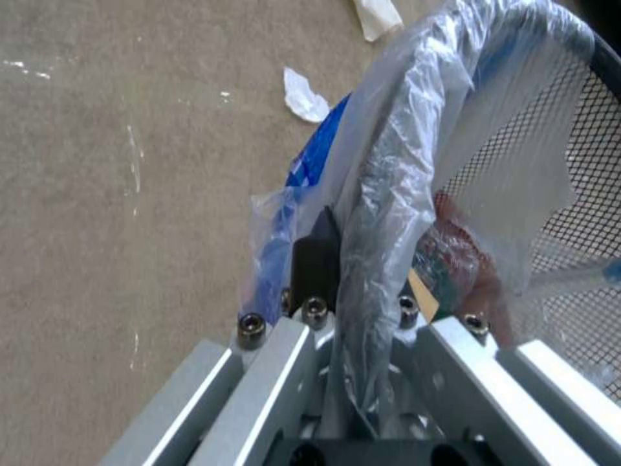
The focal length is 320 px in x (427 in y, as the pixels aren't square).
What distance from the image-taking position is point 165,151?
0.516m

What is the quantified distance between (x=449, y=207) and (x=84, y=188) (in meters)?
0.477

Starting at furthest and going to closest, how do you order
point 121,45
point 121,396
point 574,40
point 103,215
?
point 121,45, point 103,215, point 121,396, point 574,40

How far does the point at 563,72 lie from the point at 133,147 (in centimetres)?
52.9

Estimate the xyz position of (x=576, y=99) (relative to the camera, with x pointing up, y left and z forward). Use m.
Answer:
(0.044, -0.119, 0.142)

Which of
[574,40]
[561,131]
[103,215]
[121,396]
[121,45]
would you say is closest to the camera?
[574,40]

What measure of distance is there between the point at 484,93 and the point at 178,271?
44.1 cm

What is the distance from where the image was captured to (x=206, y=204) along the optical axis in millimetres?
524

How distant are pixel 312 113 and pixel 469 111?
1.868 ft

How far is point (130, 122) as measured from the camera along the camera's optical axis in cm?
50.3

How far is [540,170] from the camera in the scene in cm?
16.7

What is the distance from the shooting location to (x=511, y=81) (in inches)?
5.39

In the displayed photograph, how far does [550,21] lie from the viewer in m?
0.119

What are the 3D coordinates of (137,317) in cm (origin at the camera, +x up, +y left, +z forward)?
(-9.0, 23.7, 43.0)

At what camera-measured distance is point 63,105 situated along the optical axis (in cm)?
46.3

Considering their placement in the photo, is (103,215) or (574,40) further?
(103,215)

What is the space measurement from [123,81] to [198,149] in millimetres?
142

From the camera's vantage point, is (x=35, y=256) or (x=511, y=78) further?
(x=35, y=256)

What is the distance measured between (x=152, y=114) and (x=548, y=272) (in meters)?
0.550

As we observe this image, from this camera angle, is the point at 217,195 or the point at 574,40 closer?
the point at 574,40

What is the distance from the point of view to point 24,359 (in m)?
0.364

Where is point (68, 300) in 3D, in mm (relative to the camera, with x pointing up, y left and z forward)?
(-68, 308, 399)

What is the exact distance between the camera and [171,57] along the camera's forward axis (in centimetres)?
57.2
